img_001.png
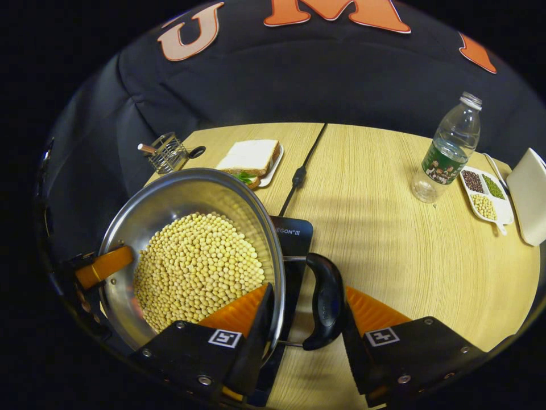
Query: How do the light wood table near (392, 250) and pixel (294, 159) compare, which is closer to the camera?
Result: the light wood table near (392, 250)
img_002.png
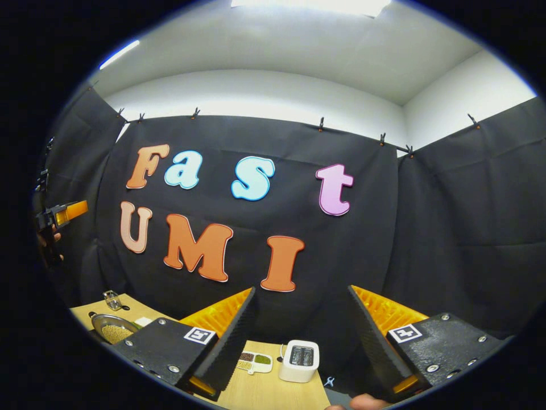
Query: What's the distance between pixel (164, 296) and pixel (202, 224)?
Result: 0.522 m
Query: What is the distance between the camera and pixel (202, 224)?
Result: 0.800 m
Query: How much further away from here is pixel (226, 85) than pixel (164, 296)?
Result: 0.665 m
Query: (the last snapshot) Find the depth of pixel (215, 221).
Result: 0.800 m
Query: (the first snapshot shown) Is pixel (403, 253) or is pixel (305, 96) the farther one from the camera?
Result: pixel (305, 96)
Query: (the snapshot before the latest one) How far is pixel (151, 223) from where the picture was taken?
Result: 0.240 m
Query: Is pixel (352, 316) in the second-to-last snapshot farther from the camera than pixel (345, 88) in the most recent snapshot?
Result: no
